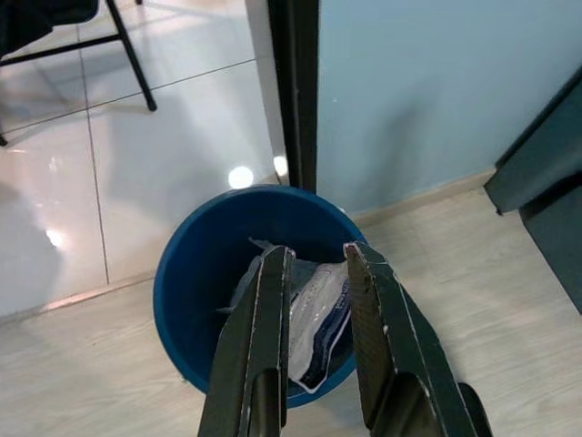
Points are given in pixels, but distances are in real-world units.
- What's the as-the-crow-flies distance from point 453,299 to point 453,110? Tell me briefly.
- That's roughly 0.420 m.
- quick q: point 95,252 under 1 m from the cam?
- Yes.
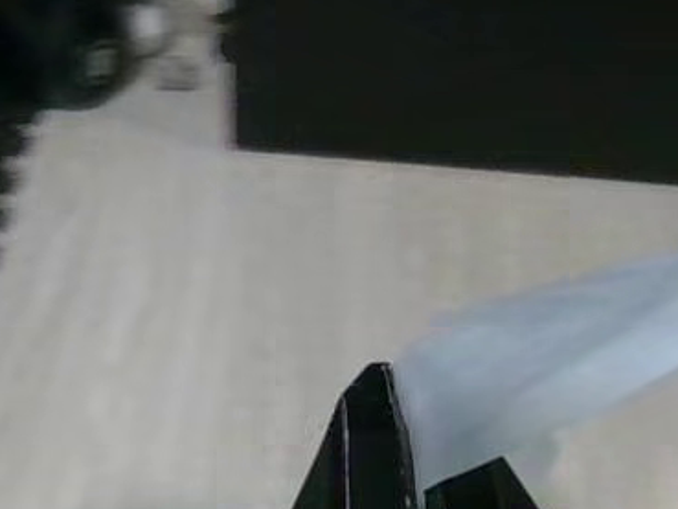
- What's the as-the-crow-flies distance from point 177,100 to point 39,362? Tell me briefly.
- That's roughly 0.376 m.
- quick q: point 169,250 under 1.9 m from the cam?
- Yes.
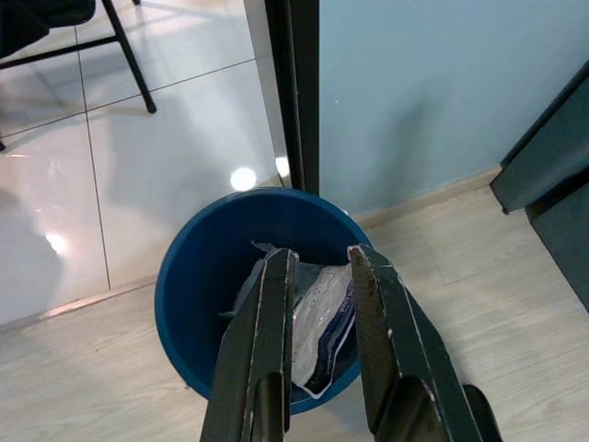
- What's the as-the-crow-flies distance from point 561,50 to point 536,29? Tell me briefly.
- That's roughly 0.084 m.
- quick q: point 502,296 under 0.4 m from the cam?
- No.
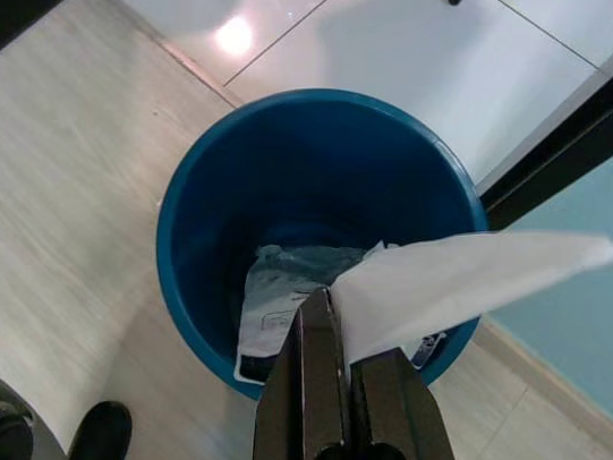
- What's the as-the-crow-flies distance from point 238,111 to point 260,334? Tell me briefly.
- That's roughly 0.214 m.
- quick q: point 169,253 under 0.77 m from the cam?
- Yes.
